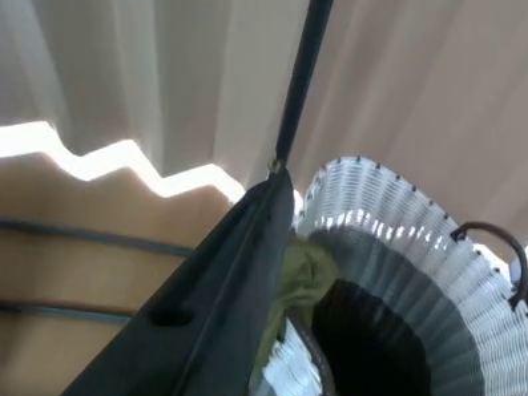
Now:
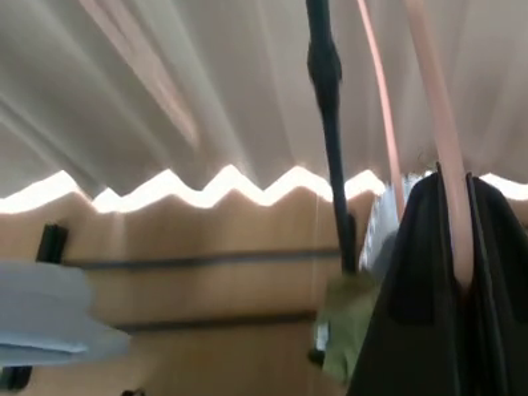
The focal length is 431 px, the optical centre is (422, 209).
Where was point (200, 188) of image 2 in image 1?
[81, 153]
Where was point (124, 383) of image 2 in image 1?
out of view
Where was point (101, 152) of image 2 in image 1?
out of view
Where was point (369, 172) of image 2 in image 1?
[296, 188]
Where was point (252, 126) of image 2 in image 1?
[180, 85]
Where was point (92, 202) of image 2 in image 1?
out of view
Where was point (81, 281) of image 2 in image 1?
out of view
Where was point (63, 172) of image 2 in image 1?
out of view
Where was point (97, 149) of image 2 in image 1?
out of view
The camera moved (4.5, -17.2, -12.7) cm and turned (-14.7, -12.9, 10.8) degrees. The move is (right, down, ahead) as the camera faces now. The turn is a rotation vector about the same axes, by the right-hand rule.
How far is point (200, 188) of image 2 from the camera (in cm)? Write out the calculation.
Same point in image 1: (81, 153)
Lens distortion: too large to triangulate
Depth by eye ≈ 105.5 cm
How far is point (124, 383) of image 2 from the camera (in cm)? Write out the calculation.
Same point in image 1: out of view, so can't triangulate
Depth by eye ≈ 89.9 cm
